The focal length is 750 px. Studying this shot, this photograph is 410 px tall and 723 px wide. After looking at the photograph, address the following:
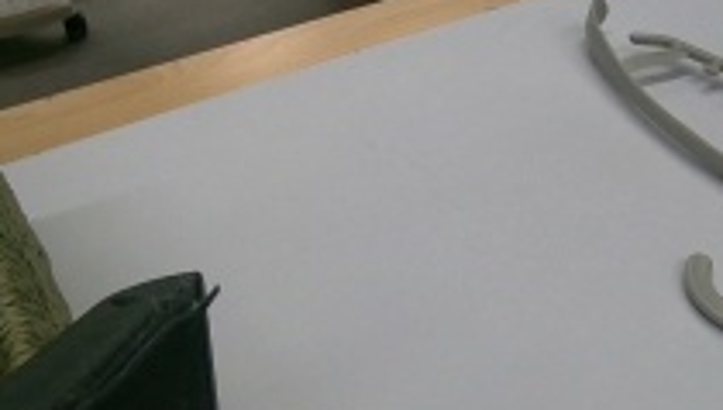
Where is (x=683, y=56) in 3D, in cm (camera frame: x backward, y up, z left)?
(-47.8, 9.8, -21.2)

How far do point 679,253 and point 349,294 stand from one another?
154 millimetres

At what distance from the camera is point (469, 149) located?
1.333 feet

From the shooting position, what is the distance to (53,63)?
1791 millimetres

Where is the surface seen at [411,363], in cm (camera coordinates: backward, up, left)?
(-29.2, -6.3, -2.0)

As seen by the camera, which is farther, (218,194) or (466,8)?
(466,8)

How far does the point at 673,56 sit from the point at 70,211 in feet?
1.225

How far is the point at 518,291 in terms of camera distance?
1.048ft

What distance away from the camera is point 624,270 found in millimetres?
325

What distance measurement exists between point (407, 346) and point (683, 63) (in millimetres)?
297

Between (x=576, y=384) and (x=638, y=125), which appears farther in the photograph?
(x=638, y=125)

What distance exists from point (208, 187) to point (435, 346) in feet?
0.509

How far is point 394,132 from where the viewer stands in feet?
1.390

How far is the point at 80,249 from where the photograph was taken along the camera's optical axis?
1.172 feet

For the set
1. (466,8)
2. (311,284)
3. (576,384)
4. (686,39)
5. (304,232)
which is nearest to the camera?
(576,384)

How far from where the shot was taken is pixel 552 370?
11.18 inches

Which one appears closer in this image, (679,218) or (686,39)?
(679,218)

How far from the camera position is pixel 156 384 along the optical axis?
0.274ft

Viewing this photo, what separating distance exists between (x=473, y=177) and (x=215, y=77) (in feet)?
0.695

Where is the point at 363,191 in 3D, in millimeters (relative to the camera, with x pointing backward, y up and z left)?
(-383, 6, -2)

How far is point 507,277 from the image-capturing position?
12.89 inches

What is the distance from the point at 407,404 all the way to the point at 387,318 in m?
0.046

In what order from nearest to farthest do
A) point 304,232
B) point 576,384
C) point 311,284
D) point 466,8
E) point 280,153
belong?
point 576,384, point 311,284, point 304,232, point 280,153, point 466,8
